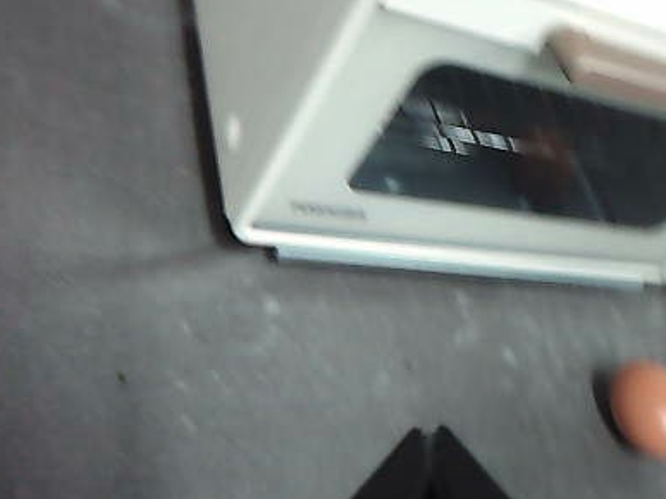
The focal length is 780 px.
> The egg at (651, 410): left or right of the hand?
right
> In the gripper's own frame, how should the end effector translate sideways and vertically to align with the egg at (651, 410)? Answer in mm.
128 right and 172 down
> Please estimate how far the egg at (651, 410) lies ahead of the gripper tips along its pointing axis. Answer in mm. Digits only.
294
